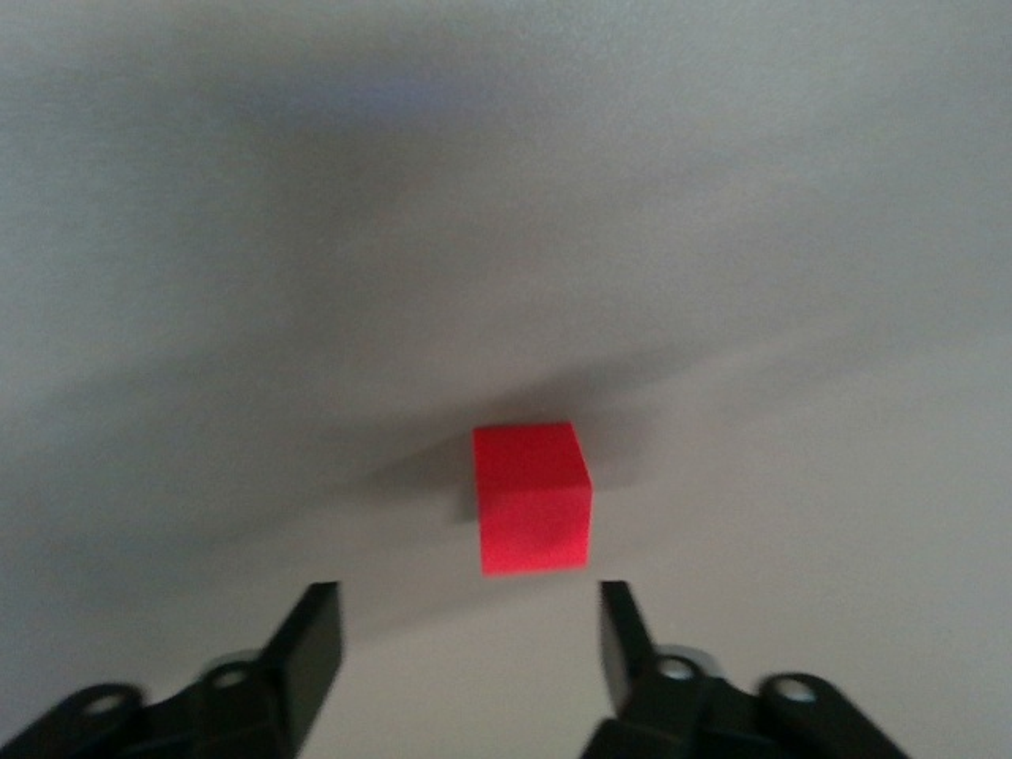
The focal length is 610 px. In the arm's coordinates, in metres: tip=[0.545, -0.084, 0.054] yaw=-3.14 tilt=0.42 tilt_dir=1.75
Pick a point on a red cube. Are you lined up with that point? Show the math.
Red cube: pixel (535, 490)
Spot straight below the gripper: (463, 460)
Error right in the picture ≈ 0.021 m
Error up in the picture ≈ 0.015 m, after correcting for the viewing angle (in raw pixels, the point is below the landing spot)
Picture right, in the arm's axes = (cos(yaw), sin(yaw)) = (cos(-3.14), sin(-3.14)) = (-1.000, -0.002)
Picture up, in the arm's axes = (-sin(yaw), cos(yaw)) = (0.002, -1.000)
Move = error right × picture right + error up × picture up = 0.021 × (-1.000, -0.002) + 0.015 × (0.002, -1.000) = (-0.021, -0.015) m
Target = tip + move = (0.545, -0.084) + (-0.021, -0.015) = (0.524, -0.099) m
Distance to move = √((-0.021)² + (-0.015)²) = 0.026 m
Lined up (within 0.02 m)? 0.026 ≥ 0.02, so no
